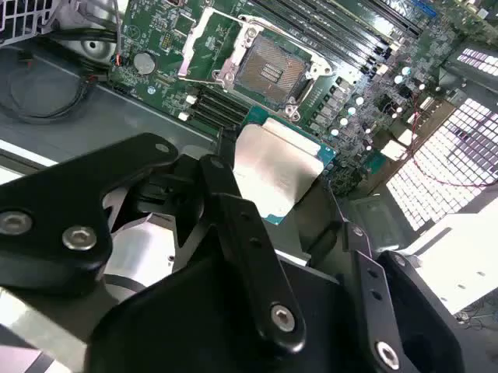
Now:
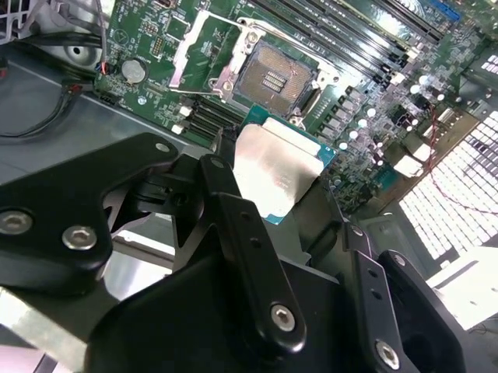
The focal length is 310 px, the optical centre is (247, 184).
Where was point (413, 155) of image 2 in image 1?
[398, 139]
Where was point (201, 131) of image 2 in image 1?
[205, 119]
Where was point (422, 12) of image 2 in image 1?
[402, 10]
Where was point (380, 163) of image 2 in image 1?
[368, 148]
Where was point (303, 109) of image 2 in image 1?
[297, 98]
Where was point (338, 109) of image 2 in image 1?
[330, 98]
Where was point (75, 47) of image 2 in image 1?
[91, 42]
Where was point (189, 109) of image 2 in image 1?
[194, 98]
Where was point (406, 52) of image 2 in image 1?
[389, 45]
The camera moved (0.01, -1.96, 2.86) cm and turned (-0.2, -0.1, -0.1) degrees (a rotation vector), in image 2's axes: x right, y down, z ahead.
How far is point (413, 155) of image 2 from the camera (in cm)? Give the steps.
Match in image 1: (398, 139)
Lens distortion: small
Without the rotation = (398, 139) rotated by (0.2, 0.1, 0.1) degrees = (399, 138)
Disparity in y = 138 - 155 = -17 px
Pixels from centre = 138 - 184 = -46 px
Depth = (focal length · move down - pixels from centre · move ahead) / disparity = (310 · (-1.96) - (-46) · 2.86) / (-17) = (-607.6 - (-131.56)) / (-17) = -476.04 / (-17) = 28.0 cm
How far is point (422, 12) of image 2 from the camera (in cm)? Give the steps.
Match in image 1: (402, 10)
Lens distortion: small
Without the rotation = (402, 10) rotated by (0.2, 0.1, 0.1) degrees = (403, 9)
Disparity in x = 403 - 422 = -19 px
Pixels from centre = 403 - 247 = 156 px
Depth = (focal length · move right - pixels from centre · move ahead) / disparity = (310 · 0.01 - 156 · 2.86) / (-19) = (3.1 - 446.16) / (-19) = -443.06 / (-19) = 23.3 cm
